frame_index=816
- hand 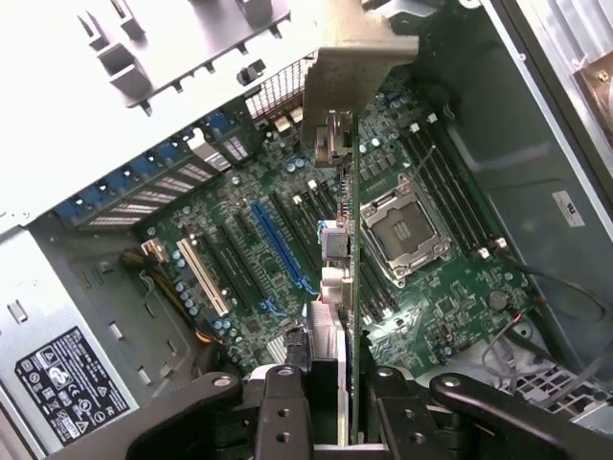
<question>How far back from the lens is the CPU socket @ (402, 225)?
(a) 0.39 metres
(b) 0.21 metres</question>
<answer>a</answer>
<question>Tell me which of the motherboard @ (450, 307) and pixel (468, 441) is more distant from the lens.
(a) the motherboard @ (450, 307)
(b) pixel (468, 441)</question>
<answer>a</answer>
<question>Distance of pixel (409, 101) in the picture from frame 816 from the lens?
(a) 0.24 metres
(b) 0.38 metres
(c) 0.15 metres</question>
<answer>b</answer>
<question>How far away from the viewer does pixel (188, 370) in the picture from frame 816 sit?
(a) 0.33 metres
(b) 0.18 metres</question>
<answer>a</answer>
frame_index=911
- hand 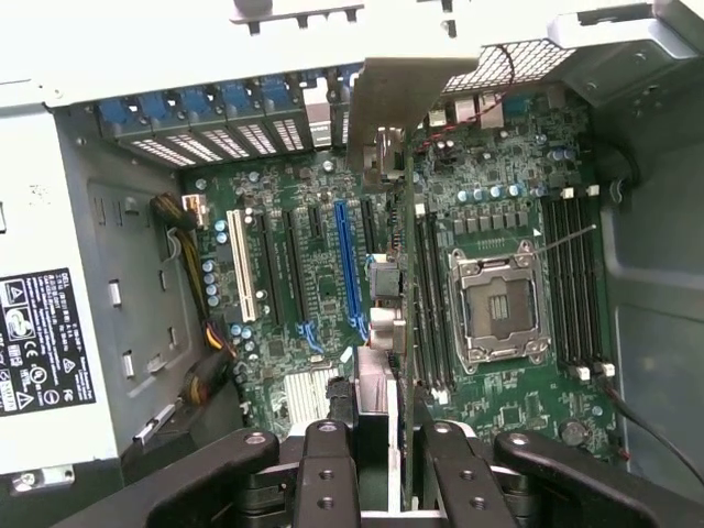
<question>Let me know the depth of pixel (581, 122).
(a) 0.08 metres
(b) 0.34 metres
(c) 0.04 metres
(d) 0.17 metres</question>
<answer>b</answer>
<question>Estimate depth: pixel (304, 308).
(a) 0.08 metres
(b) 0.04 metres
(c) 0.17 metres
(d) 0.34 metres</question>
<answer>d</answer>
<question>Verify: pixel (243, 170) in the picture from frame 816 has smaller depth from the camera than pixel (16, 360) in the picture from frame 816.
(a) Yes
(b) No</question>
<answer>b</answer>
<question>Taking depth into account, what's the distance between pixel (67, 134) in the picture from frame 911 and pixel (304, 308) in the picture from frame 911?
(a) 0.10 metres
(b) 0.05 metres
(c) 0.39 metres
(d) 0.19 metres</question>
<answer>d</answer>
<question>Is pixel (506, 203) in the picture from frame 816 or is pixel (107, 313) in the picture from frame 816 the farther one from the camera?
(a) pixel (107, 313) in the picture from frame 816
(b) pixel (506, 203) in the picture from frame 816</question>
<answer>b</answer>
